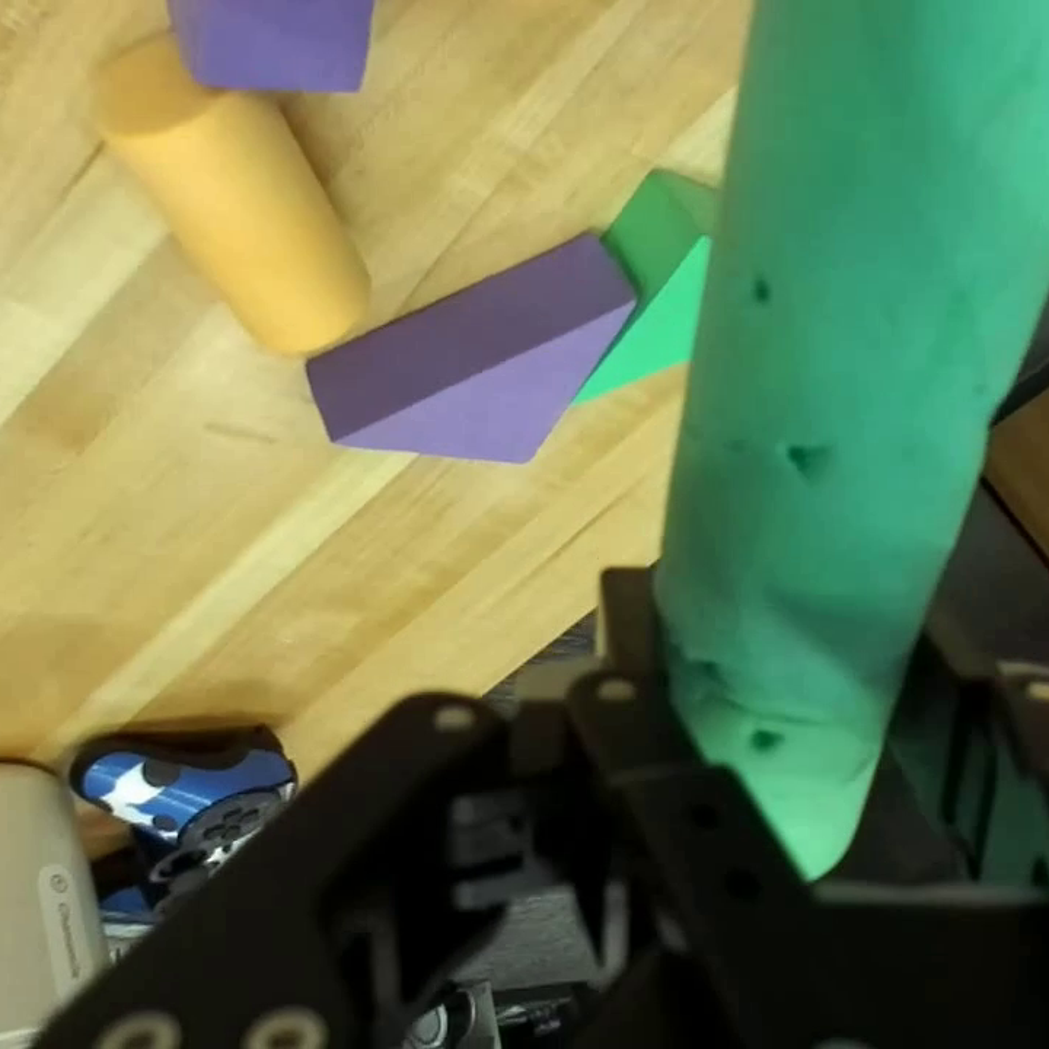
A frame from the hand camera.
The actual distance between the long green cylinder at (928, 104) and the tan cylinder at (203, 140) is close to 19.3 centimetres.
